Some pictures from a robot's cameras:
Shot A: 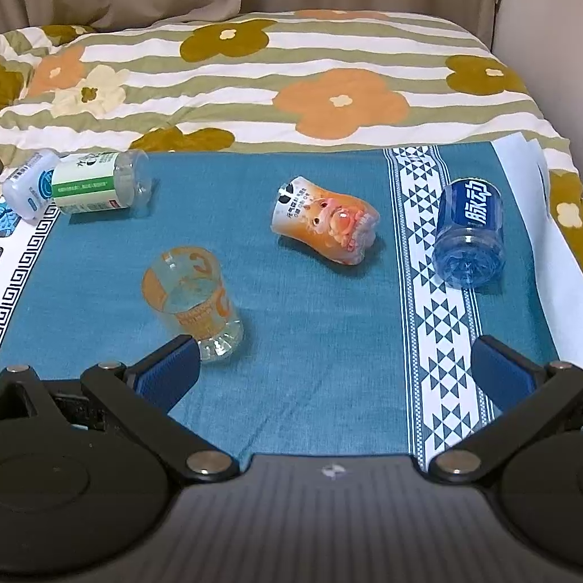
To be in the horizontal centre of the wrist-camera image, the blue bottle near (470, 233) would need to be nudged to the left.
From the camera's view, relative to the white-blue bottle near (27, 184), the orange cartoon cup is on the right.
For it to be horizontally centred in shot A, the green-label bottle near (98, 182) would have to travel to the right.
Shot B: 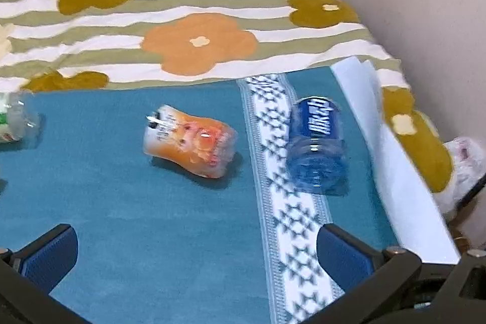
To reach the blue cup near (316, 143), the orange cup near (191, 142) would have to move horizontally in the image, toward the right.
